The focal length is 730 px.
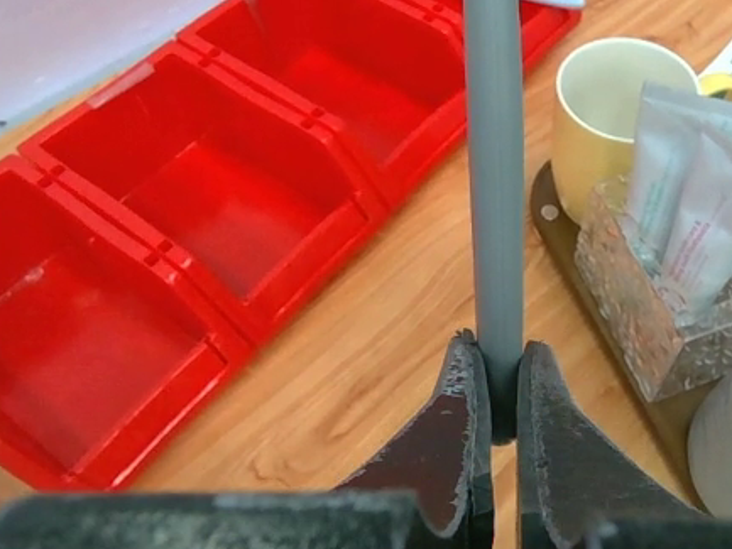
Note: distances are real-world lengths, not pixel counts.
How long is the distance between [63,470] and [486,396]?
36.1 centimetres

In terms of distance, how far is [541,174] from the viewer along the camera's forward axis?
48.3 cm

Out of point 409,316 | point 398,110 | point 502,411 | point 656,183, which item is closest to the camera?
point 502,411

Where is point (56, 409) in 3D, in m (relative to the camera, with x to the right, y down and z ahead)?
(-0.175, 0.078, 0.466)

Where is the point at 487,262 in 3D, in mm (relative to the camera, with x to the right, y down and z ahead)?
(21, -2, 123)

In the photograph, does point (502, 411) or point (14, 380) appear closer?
point (502, 411)

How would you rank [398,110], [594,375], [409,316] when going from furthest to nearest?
[398,110] → [409,316] → [594,375]

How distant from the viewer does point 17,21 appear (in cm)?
57.5

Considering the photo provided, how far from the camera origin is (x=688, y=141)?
304 millimetres

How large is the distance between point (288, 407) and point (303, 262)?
3.41 inches

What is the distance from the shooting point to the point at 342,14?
556 mm

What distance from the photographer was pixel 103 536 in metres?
0.04

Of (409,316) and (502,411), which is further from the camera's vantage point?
(409,316)

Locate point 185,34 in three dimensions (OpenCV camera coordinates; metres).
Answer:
(-0.115, -0.158, 0.511)

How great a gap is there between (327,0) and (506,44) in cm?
47.9

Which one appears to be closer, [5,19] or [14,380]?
[14,380]

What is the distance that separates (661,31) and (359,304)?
354 millimetres

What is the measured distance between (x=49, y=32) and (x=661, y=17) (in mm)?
483

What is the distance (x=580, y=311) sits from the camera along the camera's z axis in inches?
18.01

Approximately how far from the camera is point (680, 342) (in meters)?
0.33

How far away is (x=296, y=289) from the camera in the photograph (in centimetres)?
45.5

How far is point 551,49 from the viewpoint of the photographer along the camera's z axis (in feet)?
1.91

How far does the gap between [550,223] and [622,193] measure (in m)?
0.10
